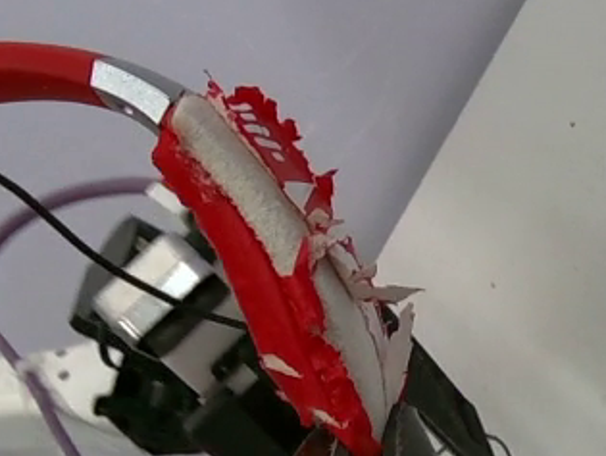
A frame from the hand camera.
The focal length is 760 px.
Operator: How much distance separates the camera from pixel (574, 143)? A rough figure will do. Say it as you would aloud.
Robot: Sixty-eight centimetres.
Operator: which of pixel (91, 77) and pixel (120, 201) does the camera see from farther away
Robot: Pixel (120, 201).
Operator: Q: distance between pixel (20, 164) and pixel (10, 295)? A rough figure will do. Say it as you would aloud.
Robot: Fourteen centimetres.
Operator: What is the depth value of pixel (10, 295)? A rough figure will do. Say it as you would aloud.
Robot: Eighty-six centimetres.
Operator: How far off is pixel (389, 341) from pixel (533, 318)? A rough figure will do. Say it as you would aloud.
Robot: Fifty-three centimetres.
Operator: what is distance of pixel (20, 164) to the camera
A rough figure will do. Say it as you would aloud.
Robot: Eighty-five centimetres.
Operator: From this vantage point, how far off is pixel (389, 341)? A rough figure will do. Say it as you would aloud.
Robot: Twelve centimetres.
